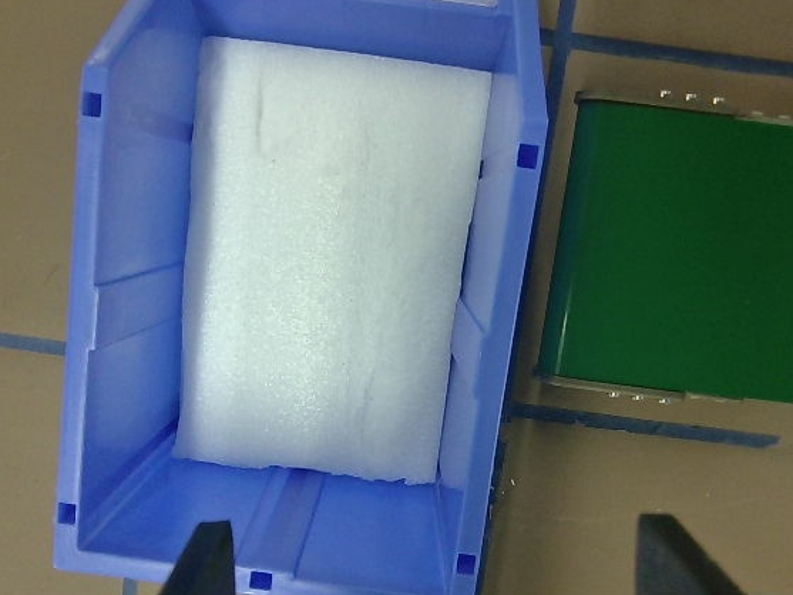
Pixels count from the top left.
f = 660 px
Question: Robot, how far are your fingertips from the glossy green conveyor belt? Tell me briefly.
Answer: About 10.5 inches.

